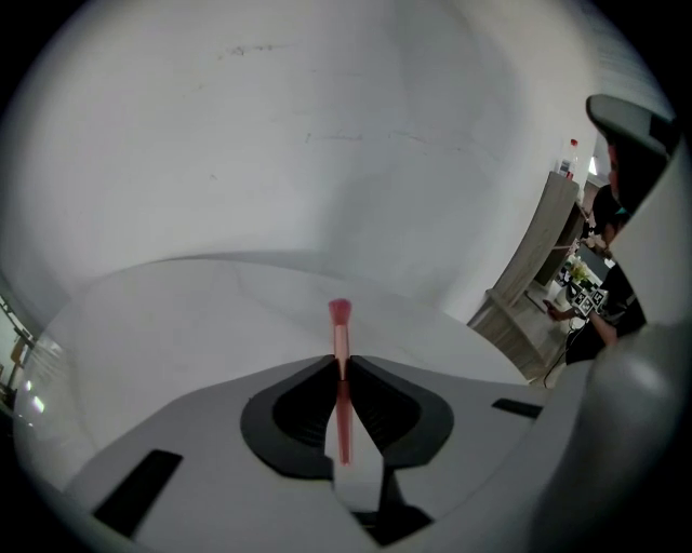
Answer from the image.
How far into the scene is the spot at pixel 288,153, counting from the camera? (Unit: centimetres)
Roughly 20.5 cm.
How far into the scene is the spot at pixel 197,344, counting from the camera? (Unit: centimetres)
Roughly 13.2 cm.
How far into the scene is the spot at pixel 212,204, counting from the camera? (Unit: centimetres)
Roughly 22.0 cm.
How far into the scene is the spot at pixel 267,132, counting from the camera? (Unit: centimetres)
Roughly 17.7 cm.
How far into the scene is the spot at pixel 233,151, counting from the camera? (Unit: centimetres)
Roughly 18.1 cm.
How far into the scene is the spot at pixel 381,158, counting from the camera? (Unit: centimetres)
Roughly 23.5 cm.
